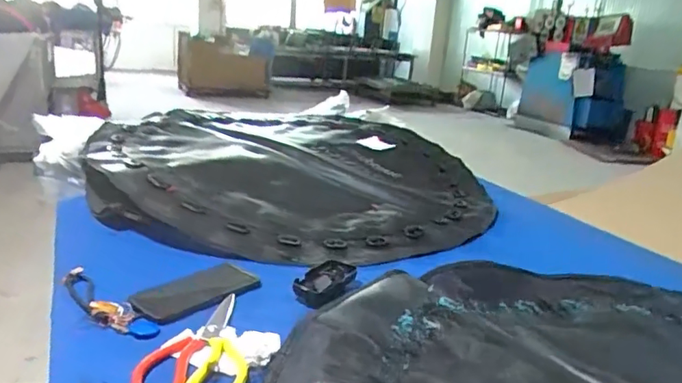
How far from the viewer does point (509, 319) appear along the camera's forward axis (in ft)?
2.295

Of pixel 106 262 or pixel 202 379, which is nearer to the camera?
pixel 202 379

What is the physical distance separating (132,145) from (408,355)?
810 mm

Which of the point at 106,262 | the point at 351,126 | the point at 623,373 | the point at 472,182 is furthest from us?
the point at 351,126

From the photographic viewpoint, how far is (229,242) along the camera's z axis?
2.857 feet

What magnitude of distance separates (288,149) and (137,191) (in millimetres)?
480

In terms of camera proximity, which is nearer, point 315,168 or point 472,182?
point 315,168

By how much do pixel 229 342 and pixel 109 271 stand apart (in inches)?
19.95

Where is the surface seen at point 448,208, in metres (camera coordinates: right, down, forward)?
(0.225, 0.037, 1.122)

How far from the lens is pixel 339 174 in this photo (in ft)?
4.048

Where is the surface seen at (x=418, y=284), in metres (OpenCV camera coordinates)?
(0.106, 0.127, 0.729)

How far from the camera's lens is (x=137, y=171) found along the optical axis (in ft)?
3.126

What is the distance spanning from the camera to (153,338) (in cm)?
60.9

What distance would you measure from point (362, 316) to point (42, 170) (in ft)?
2.511

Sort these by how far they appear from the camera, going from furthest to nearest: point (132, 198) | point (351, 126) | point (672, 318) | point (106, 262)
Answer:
1. point (351, 126)
2. point (106, 262)
3. point (132, 198)
4. point (672, 318)

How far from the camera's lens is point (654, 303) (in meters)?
0.788

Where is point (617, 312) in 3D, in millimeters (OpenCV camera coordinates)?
(391, 170, 756)

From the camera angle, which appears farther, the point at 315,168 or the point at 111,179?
the point at 315,168

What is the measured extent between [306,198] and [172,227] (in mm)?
289

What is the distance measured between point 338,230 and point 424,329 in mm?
379

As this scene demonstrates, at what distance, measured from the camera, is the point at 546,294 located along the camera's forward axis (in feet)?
2.566

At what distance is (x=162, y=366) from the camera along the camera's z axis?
0.575m

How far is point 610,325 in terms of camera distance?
725 mm
